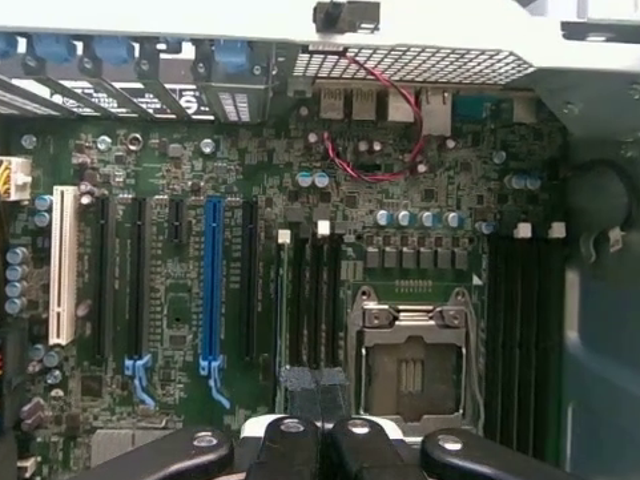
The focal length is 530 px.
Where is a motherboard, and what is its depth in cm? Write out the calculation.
Position in the image: (201, 269)
Endpoints: (7, 306), (485, 268)
Apparent span = √((485 − 7)² + (306 − 268)²) = 480 px
Real span ≈ 27.5 cm
Depth = focal length × real span ÷ apparent span = 530 × 27.5 ÷ 480 = 30.4 cm
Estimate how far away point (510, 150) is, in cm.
31.4
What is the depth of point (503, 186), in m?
0.313
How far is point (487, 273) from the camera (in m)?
0.312
